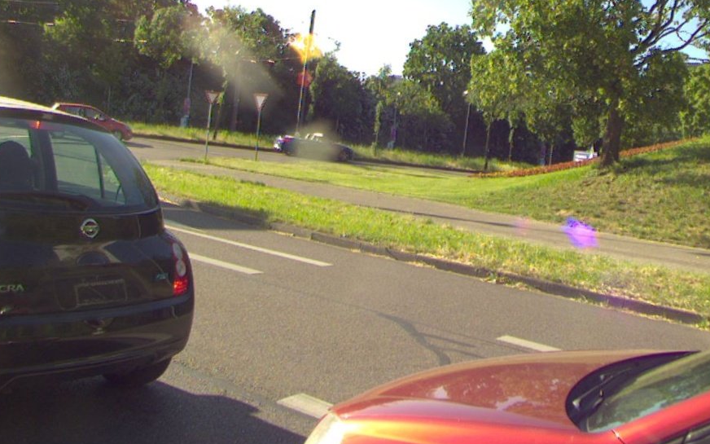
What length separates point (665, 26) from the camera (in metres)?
22.8

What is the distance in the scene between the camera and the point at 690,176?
69.1 ft

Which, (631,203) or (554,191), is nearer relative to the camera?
(631,203)

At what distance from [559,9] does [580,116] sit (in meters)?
22.6

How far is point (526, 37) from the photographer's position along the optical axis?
19965 mm

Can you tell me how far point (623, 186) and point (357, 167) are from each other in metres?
21.2

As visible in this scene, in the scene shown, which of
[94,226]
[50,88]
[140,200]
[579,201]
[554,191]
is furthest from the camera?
[50,88]

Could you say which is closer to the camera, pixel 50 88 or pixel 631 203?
pixel 631 203

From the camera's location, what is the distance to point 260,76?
7637 centimetres

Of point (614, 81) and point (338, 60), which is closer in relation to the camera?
point (614, 81)

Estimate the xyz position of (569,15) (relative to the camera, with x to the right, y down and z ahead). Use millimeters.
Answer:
(5201, -4796, 18875)

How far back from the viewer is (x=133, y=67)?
7525 centimetres

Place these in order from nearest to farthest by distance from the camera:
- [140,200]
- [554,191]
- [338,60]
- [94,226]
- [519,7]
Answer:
1. [94,226]
2. [140,200]
3. [519,7]
4. [554,191]
5. [338,60]

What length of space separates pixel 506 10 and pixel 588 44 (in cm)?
297

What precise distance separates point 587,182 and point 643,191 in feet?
8.94

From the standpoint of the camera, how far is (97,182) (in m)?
4.19

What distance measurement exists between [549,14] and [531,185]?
717 cm

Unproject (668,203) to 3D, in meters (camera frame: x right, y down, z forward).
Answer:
(7.87, -0.45, 19.63)

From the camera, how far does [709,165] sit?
21.6 meters

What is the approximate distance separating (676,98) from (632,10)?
2504 mm

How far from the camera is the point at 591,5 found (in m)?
19.5

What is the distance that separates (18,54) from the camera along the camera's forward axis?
6697cm

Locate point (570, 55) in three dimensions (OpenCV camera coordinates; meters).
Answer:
(5.65, -4.19, 20.49)
